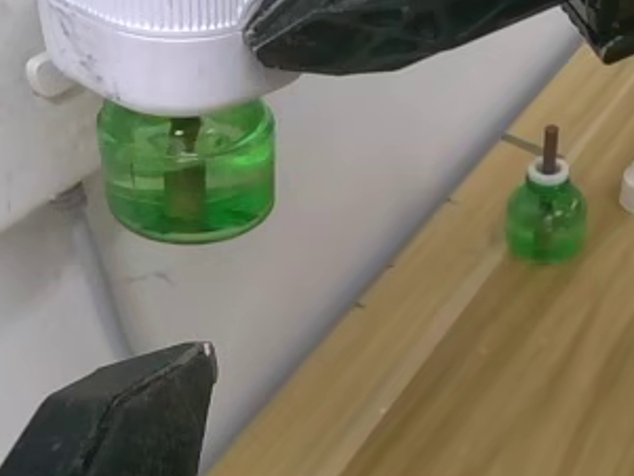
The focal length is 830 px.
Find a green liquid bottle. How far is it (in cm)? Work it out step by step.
Pixel: (188, 177)
Edges: (104, 172), (272, 172)
Size in pixels = 272 - 104 = 168 px
Real size ≈ 3.9 cm
Depth = focal length * real size / size in pixels = 830 * 3.9 / 168 = 19.3 cm
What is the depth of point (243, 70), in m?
0.172
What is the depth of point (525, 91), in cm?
55.2
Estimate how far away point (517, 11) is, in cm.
16.8
